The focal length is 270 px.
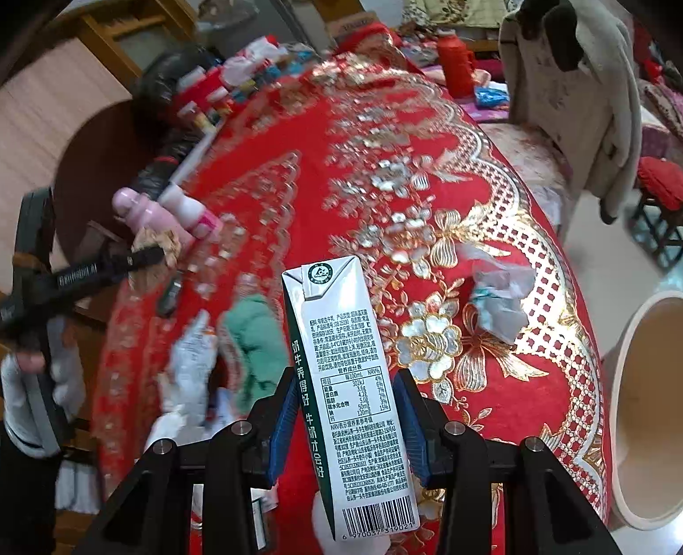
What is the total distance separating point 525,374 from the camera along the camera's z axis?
148mm

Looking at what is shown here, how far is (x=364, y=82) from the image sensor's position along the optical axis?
0.505 metres

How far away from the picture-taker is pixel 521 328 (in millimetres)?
156

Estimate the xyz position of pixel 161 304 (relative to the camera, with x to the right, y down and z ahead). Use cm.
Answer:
(-26.8, 3.3, 34.3)

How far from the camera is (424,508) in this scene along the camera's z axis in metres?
0.126

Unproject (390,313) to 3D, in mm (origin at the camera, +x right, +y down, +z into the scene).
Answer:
(39, 28, 216)

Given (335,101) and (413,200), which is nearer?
(413,200)

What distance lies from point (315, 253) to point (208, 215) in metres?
0.220

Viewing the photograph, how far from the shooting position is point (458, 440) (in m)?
0.065

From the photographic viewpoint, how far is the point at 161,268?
0.731 feet

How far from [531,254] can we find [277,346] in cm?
22.5

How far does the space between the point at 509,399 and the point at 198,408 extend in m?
0.249

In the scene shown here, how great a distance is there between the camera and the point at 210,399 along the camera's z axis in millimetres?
218

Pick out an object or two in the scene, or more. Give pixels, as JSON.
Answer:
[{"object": "cream waste bin", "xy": [650, 413]}, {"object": "crumpled clear plastic wrapper", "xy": [499, 298]}]

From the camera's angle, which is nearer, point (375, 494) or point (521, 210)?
point (375, 494)

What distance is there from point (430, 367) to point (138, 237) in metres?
0.286

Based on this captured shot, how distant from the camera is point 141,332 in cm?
38.2

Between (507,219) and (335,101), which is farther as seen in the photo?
(335,101)
